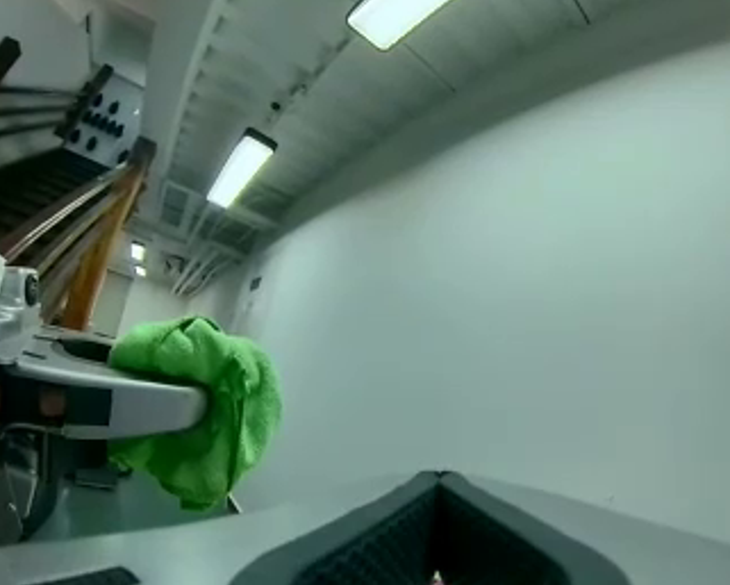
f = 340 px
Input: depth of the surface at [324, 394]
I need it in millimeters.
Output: 1499 mm
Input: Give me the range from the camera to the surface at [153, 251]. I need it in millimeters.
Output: 4681 mm
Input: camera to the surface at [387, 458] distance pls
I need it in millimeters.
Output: 1045 mm
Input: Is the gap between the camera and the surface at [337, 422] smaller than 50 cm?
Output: no
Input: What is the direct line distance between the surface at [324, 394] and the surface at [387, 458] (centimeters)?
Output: 52 cm
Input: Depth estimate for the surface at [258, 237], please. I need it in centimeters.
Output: 360 cm
